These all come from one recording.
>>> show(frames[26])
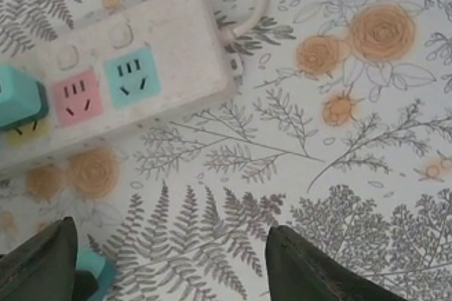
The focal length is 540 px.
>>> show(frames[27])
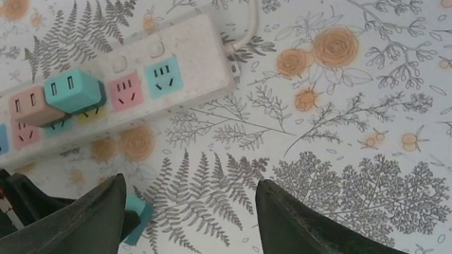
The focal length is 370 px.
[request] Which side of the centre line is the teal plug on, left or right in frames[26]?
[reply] left
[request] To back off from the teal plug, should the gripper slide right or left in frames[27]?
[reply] right
